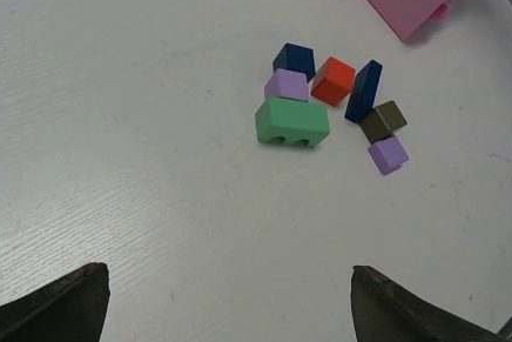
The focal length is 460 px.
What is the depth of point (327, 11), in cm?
50.6
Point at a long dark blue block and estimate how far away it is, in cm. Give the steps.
Location: (368, 78)
Edges: (355, 122), (374, 60)
Size in the image = √((374 - 355)² + (122 - 60)²) = 65 px
Real size ≈ 6.6 cm
Distance from the camera = focal length × real size / size in the image = 460 × 6.6 / 65 = 46.7 cm
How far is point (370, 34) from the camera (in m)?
0.52
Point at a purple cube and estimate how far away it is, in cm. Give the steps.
Location: (288, 84)
Edges: (267, 83), (307, 86)
Size in the image = √((307 - 267)² + (86 - 83)²) = 40 px
Real size ≈ 3.6 cm
Distance from the camera = focal length × real size / size in the image = 460 × 3.6 / 40 = 41.4 cm
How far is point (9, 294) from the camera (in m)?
0.30
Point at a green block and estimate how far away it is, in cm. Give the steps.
Location: (284, 121)
Edges: (256, 119), (328, 125)
Size in the image = √((328 - 256)² + (125 - 119)²) = 72 px
Real size ≈ 6.5 cm
Distance from the camera = focal length × real size / size in the image = 460 × 6.5 / 72 = 41.5 cm
